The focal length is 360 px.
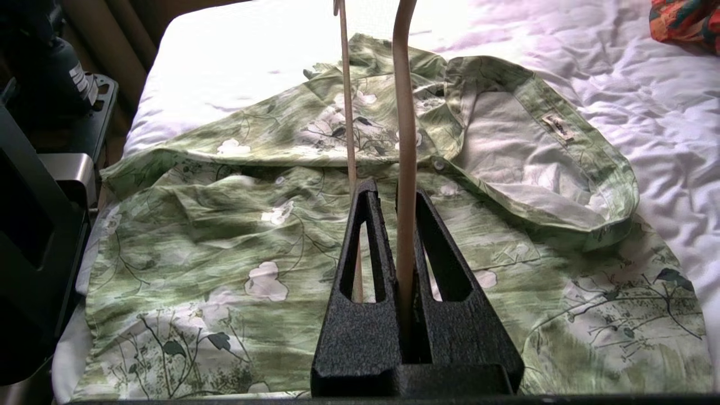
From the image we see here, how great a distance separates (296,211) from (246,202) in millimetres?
71

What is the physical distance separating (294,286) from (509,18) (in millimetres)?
663

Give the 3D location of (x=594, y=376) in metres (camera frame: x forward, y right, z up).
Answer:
(0.305, 0.196, -0.146)

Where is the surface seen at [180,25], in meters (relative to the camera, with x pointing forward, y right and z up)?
(0.758, -0.385, 0.377)

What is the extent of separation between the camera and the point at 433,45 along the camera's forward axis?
0.665 metres

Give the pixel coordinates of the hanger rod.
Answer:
(406, 141)

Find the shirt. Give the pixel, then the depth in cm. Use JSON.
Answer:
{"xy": [225, 225], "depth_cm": 41.5}

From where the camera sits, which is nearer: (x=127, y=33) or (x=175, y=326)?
(x=175, y=326)

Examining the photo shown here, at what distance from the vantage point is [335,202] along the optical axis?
1.442 ft

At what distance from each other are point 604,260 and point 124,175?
0.578 metres

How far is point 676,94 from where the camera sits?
53.7cm

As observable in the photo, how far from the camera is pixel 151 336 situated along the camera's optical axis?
0.336 metres

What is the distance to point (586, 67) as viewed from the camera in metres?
0.596

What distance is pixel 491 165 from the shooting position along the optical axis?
46.8 cm

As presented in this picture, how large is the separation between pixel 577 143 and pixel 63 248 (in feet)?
2.088

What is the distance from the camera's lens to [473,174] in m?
0.459

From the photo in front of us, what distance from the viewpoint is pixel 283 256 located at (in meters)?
0.383

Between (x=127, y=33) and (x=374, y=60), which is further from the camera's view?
(x=127, y=33)

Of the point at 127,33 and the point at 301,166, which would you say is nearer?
the point at 301,166
